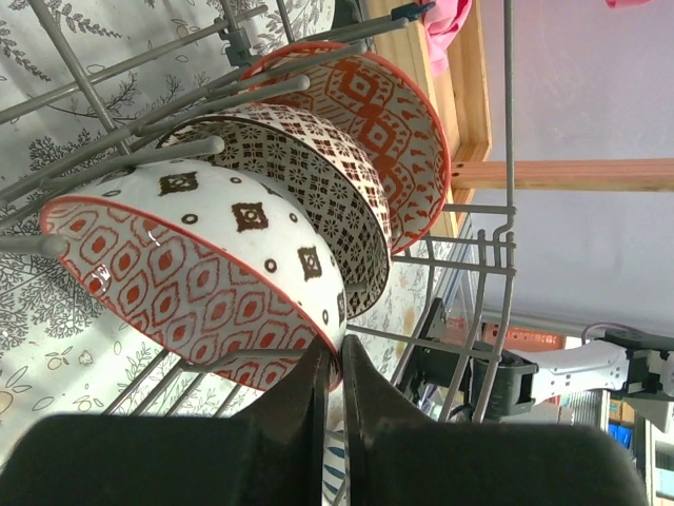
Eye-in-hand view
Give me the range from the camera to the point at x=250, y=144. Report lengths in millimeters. 155 mm
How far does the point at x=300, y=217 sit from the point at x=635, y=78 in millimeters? 597 mm
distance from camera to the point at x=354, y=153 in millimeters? 162 mm
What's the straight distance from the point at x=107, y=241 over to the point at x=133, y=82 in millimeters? 90 mm
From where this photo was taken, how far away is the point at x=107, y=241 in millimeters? 167 mm
